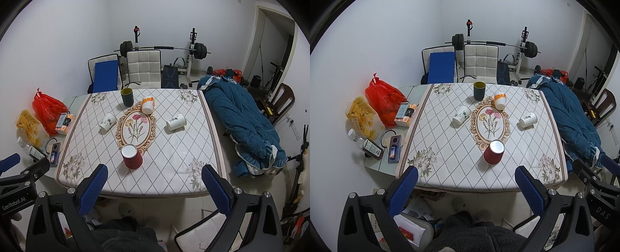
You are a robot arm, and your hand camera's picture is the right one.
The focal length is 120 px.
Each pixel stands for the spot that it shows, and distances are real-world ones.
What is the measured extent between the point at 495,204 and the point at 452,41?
238.6cm

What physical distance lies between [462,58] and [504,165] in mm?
2247

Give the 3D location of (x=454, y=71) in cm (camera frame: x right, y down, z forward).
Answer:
(-13.4, -66.3, 120.1)

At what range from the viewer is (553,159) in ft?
1.648

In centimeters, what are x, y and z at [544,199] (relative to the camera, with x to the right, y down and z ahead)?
(5.8, 5.0, 6.2)

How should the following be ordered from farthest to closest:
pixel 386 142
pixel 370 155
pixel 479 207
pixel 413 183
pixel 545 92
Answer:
pixel 545 92 > pixel 479 207 > pixel 386 142 > pixel 370 155 > pixel 413 183

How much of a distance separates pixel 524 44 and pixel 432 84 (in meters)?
1.950

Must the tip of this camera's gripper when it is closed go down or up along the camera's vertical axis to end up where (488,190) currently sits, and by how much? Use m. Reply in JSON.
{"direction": "down", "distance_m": 0.220}

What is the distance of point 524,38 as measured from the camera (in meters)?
1.455

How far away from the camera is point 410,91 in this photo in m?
0.833

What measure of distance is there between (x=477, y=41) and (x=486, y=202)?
237.3cm

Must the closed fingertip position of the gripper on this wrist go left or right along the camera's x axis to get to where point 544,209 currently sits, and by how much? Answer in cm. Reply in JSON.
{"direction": "right", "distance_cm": 5.7}

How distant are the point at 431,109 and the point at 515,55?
2322 millimetres

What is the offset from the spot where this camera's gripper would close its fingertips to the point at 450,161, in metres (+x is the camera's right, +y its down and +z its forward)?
(-0.070, 0.102, 0.404)

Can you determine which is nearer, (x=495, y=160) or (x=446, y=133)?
(x=495, y=160)

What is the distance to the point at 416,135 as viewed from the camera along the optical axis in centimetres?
61.4

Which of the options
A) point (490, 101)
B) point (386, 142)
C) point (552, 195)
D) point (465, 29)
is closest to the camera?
point (552, 195)

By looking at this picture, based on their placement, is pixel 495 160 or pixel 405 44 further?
pixel 405 44

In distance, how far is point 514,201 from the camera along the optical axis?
3.301 feet

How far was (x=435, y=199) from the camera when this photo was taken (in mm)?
1024

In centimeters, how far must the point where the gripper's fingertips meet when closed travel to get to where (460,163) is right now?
41.2

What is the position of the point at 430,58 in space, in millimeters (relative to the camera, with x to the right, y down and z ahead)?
(-416, -853, 1154)

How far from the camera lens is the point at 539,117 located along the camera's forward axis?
0.650 meters

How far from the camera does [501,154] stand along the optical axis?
0.447m

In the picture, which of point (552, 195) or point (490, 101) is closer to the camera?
point (552, 195)

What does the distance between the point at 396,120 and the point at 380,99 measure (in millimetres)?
169

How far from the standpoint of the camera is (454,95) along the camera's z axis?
2.519 feet
